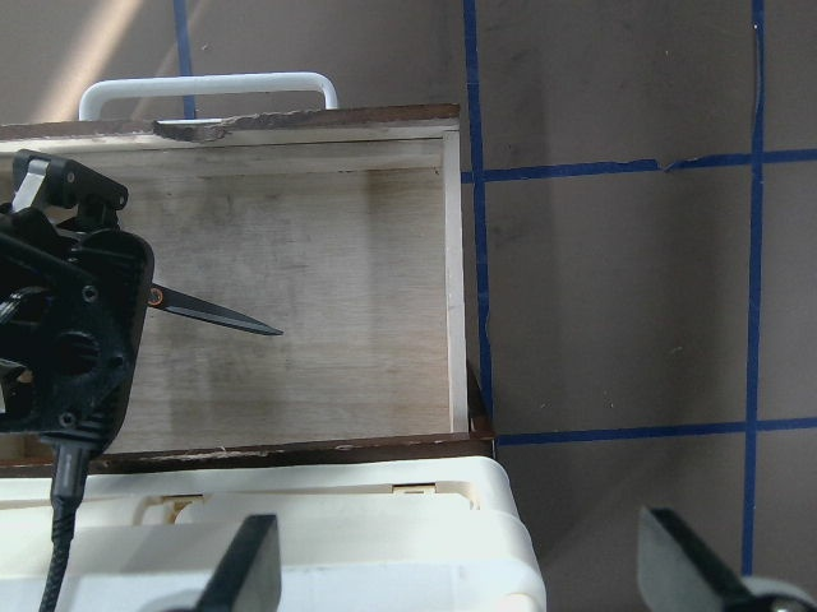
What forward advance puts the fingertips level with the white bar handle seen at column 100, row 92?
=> 22.4 centimetres
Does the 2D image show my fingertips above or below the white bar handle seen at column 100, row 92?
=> below
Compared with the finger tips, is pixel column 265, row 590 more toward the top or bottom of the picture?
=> bottom
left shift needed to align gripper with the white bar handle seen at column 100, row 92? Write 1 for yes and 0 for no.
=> 1
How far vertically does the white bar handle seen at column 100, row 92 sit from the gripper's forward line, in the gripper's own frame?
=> 17.0 centimetres up
